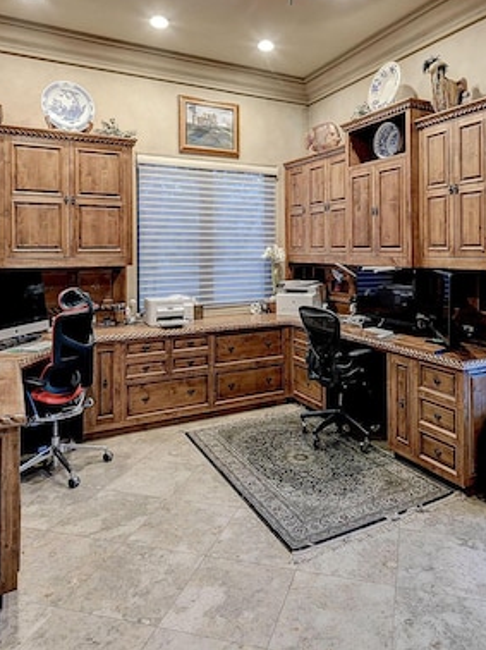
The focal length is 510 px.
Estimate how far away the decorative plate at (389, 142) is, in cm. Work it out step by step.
Edge pixels: (387, 121), (387, 157)
Physical span ≈ 30.5 cm
Span in pixels = 157 - 121 = 36 px
Depth = focal length · physical span / span in pixels = 510 · 30.5 / 36 = 432.1 cm
